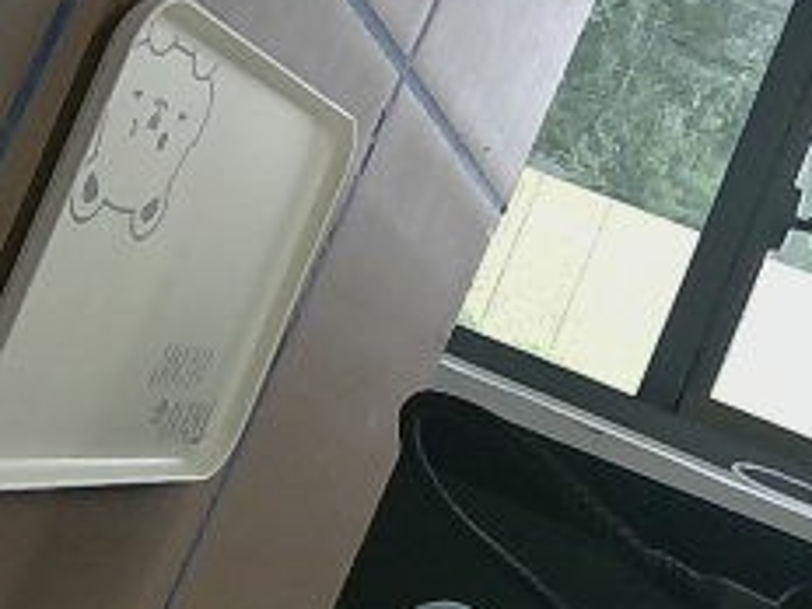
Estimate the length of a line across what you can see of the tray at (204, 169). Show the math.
True size: about 22.2 cm
Edges: (71, 483), (254, 47)
Apparent size = sqrt((254 - 71)^2 + (483 - 47)^2) = 473 px
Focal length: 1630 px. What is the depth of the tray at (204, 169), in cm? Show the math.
Distance = focal length * true size / apparent size = 1630 * 22.2 / 473 = 76.5 cm
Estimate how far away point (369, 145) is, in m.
0.991
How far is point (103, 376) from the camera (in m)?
0.756
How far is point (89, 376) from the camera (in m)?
0.744
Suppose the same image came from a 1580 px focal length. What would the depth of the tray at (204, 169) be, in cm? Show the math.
Distance = focal length * true size / apparent size = 1580 * 22.2 / 473 = 74.2 cm
